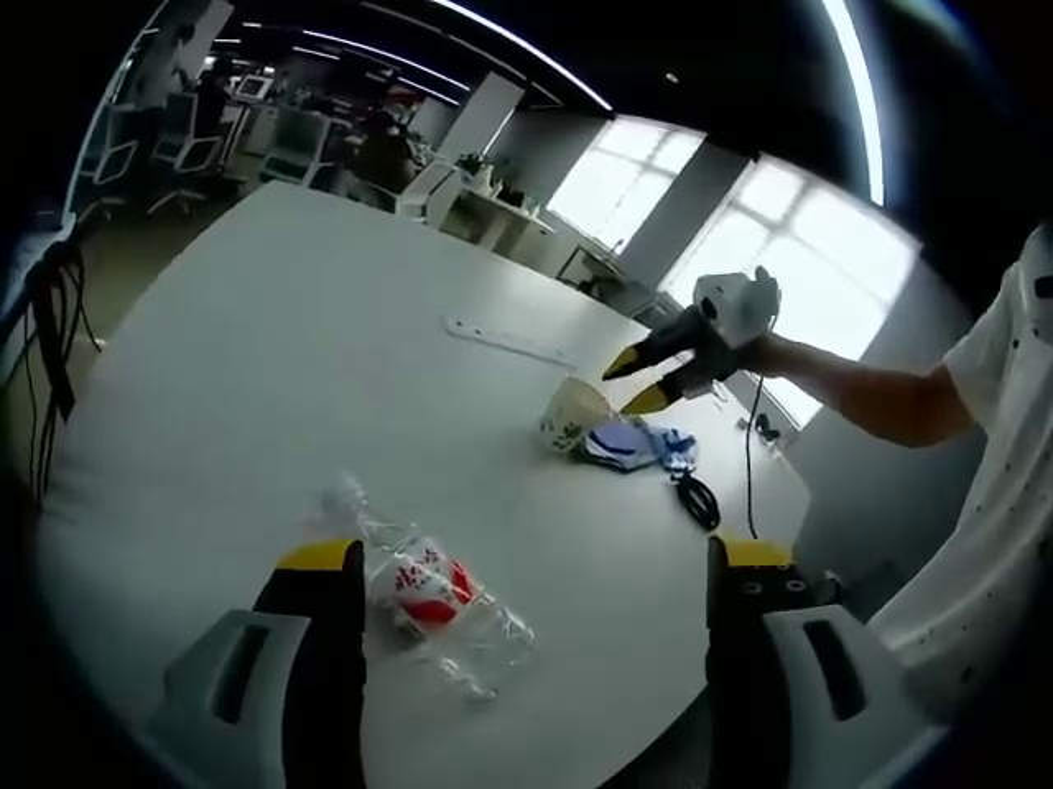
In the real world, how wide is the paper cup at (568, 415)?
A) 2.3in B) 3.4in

A

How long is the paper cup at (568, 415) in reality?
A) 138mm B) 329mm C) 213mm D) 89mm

D

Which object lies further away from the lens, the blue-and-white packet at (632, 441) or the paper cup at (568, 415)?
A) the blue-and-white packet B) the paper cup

A

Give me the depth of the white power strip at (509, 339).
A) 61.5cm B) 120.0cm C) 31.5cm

A

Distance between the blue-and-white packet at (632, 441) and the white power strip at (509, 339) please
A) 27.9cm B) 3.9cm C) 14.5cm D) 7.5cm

A

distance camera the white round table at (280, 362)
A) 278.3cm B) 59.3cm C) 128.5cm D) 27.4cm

D

